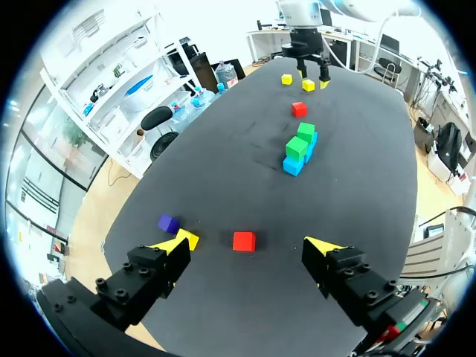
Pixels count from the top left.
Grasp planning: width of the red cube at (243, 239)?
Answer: 0.034 m
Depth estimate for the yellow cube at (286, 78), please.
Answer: 0.450 m
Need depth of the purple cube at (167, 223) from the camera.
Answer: 0.278 m
